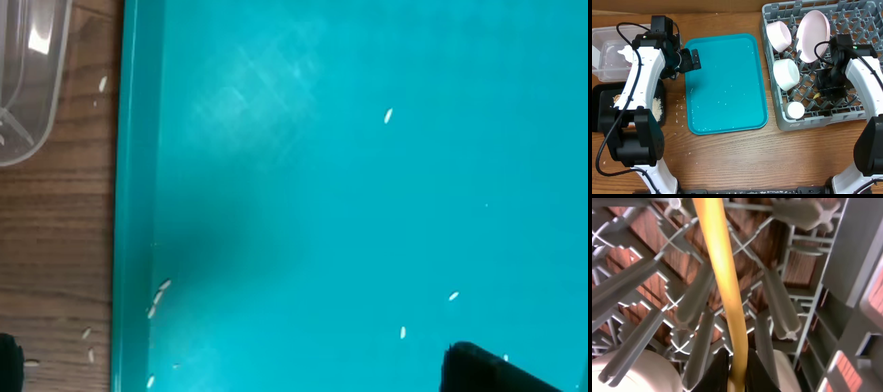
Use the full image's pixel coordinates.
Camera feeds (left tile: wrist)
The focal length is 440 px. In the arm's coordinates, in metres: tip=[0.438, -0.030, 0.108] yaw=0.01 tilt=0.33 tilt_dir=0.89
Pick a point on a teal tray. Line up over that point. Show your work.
Teal tray: at (341, 161)
Where the gripper would land: (180, 228)
Error right in the picture ≈ 0.076 m
Error up in the picture ≈ 0.030 m
Picture right, in the arm's axes = (cos(yaw), sin(yaw)) = (cos(0.01), sin(0.01)) = (1.000, 0.010)
Picture up, in the arm's axes = (-sin(yaw), cos(yaw)) = (-0.010, 1.000)
Move = error right * picture right + error up * picture up = 0.076 * (1.000, 0.010) + 0.030 * (-0.010, 1.000) = (0.076, 0.031) m
New position = tip + move = (0.438, -0.030) + (0.076, 0.031) = (0.514, 0.001) m
Distance to move = sqrt(0.076^2 + 0.031^2) = 0.082 m
Lined up before the move (within 0.02 m)? 0.082 >= 0.02, so no
